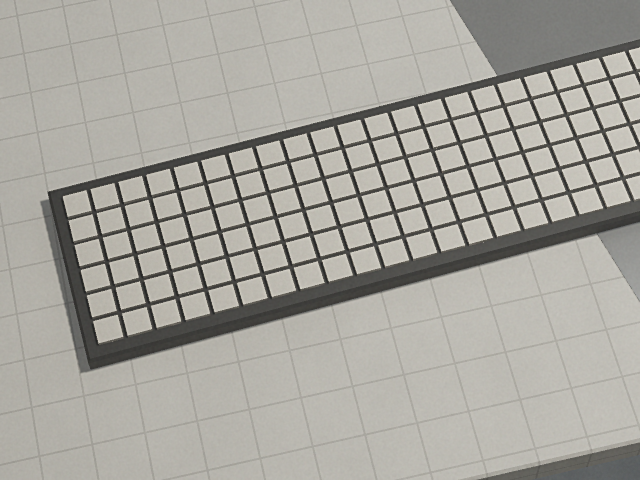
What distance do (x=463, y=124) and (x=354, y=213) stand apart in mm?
100

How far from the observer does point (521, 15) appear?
117.0cm

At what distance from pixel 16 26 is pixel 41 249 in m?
0.183

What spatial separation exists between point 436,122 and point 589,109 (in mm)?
104

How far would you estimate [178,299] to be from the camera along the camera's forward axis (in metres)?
1.059

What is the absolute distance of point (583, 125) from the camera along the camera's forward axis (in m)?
1.107

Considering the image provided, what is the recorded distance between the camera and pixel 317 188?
1090 mm

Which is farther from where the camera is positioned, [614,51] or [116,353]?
[614,51]

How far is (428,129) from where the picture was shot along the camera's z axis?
3.639 ft

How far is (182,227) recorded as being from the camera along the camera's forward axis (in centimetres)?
107.9

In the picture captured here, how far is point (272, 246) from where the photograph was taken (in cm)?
107.1

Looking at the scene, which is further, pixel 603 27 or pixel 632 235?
pixel 603 27

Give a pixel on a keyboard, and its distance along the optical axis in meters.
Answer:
(352, 204), 1.084 meters

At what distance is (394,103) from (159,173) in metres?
0.167

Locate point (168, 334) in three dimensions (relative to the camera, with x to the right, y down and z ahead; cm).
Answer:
(-9.6, 6.0, 104.8)

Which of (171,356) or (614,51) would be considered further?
(614,51)

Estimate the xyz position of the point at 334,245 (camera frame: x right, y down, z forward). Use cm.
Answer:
(0.9, 0.4, 107.0)

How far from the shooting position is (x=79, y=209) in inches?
42.82
